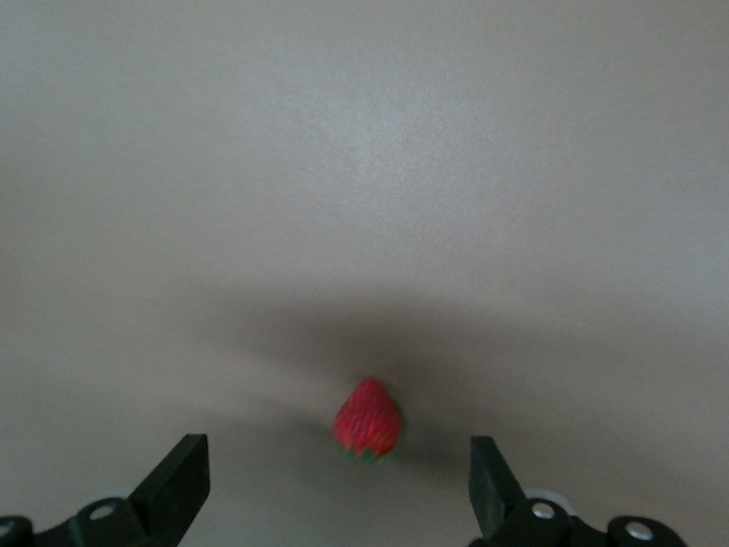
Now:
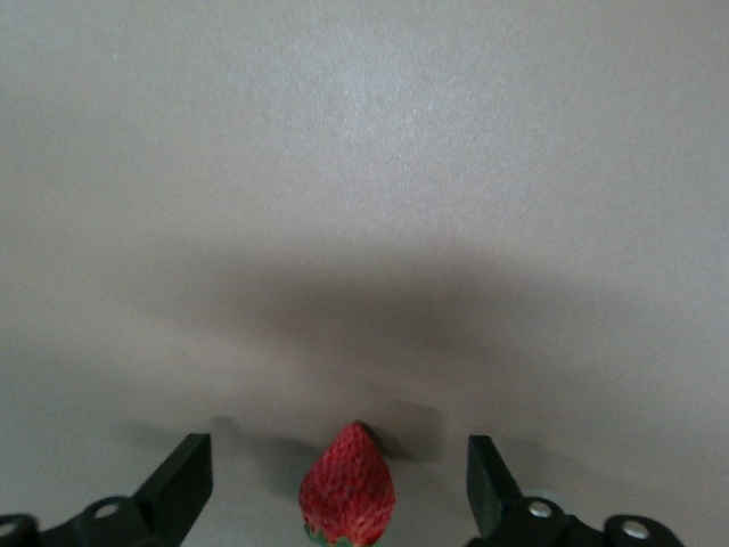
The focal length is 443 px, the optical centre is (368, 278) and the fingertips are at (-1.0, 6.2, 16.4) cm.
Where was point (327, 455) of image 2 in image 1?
[351, 398]
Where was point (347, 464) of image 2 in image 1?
[366, 402]
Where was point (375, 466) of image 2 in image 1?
[385, 403]
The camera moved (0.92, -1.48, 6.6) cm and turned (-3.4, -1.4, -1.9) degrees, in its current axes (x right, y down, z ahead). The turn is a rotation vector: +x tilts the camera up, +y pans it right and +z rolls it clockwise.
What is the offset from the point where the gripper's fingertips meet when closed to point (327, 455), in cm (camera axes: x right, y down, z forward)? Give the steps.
In image 1: (351, 398)
Lens distortion: small
Without the rotation = (351, 398) rotated by (3.4, 1.4, 1.9) degrees = (359, 370)
Shift in y = 370 − 455 = -85 px
Pixels from centre = 370 − 278 = 92 px
Depth = (focal length × move down − pixels from centre × move ahead) ÷ shift = (443 × (-1.48) − 92 × 6.6) ÷ (-85) = (-655.64 − 607.2) ÷ (-85) = -1262.84 ÷ (-85) = 14.9 cm
Right of the camera = (x − centre x) × depth ÷ focal length = (327 − 368) × 14.9 ÷ 443 = -1.4 cm
Down from the camera = (y − centre y) × depth ÷ focal length = (455 − 278) × 14.9 ÷ 443 = 6.0 cm
Offset = (right, down, depth) − fingertips = (-1.4, 6.0, 14.9) − (-1.0, 6.2, 16.4) = (-0.4, -0.2, -1.5) cm
If I closed now, would that point be between the fingertips? yes
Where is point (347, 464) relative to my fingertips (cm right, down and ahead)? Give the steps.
In image 1: (366, 402)
Lens distortion: small
Without the rotation = (366, 402) rotated by (3.4, 1.4, 1.9) degrees = (373, 374)
Shift in y = 374 − 464 = -90 px
Pixels from centre = 374 − 278 = 96 px
Depth = (focal length × move down − pixels from centre × move ahead) ÷ shift = (443 × (-1.48) − 96 × 6.6) ÷ (-90) = (-655.64 − 633.6) ÷ (-90) = -1289.24 ÷ (-90) = 14.3 cm
Right of the camera = (x − centre x) × depth ÷ focal length = (347 − 368) × 14.3 ÷ 443 = -0.7 cm
Down from the camera = (y − centre y) × depth ÷ focal length = (464 − 278) × 14.3 ÷ 443 = 6.0 cm
Offset = (right, down, depth) − fingertips = (-0.7, 6.0, 14.3) − (-1.0, 6.2, 16.4) = (0.3, -0.2, -2.1) cm
If I closed now, would that point be between the fingertips? yes
